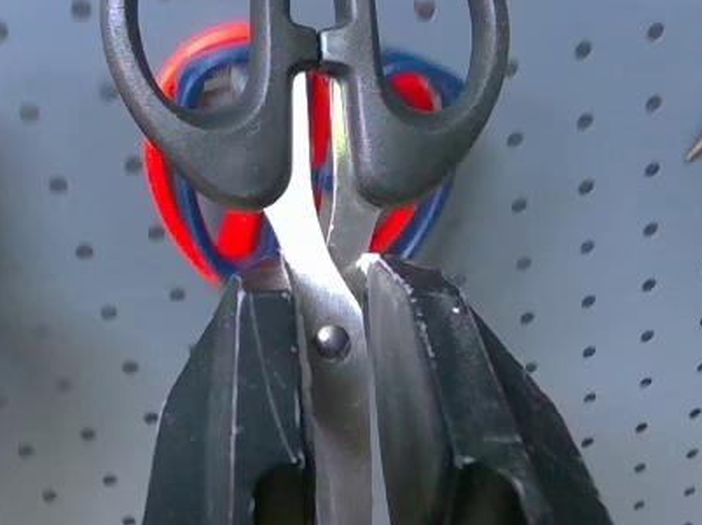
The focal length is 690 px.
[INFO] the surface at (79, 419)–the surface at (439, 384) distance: 21 centimeters
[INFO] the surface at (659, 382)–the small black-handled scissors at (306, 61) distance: 25 centimeters
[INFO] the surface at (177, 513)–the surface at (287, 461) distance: 1 centimeter
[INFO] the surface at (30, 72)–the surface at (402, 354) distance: 15 centimeters
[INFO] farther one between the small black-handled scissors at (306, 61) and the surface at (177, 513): the small black-handled scissors at (306, 61)
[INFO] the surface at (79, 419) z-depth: 25 centimeters
